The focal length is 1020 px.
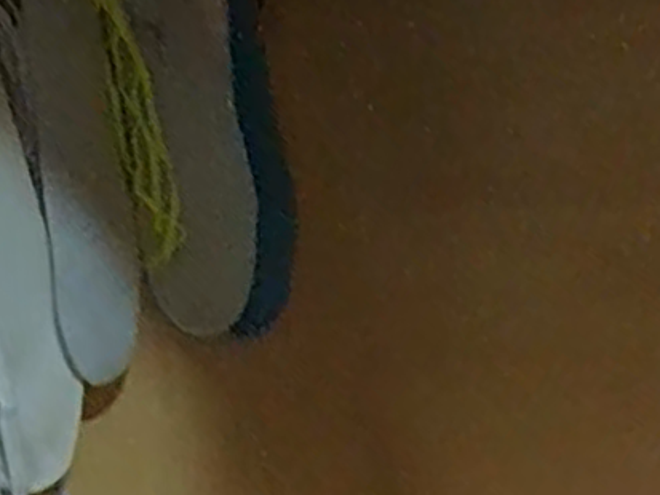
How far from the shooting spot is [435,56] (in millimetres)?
798

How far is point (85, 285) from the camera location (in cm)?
60.9

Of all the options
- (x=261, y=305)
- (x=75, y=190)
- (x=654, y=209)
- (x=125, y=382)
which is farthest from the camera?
(x=654, y=209)

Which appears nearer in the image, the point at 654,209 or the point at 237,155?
the point at 237,155

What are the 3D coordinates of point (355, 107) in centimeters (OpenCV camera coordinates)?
(2.0, -10.6, 77.3)

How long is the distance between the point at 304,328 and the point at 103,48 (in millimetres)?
259

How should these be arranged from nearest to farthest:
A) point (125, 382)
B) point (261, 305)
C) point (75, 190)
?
point (75, 190), point (125, 382), point (261, 305)

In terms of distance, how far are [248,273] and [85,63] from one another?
0.19m

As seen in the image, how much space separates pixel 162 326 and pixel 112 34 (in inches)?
7.61

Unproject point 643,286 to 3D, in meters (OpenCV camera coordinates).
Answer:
(0.268, 0.033, 0.858)

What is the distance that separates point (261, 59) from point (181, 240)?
14.6cm

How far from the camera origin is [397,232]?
808 mm

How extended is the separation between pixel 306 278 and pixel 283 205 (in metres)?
0.06

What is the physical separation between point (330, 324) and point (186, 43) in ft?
0.80

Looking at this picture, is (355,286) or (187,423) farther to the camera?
(355,286)

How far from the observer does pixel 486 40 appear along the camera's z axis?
809 mm

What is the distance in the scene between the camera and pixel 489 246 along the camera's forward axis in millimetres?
841

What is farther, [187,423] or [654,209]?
[654,209]

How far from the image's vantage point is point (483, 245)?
33.01 inches

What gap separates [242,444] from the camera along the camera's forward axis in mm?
755

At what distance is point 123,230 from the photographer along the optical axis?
0.64 metres

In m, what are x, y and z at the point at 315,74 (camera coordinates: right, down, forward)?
(-0.010, -0.128, 0.749)

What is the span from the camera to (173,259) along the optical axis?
26.54 inches
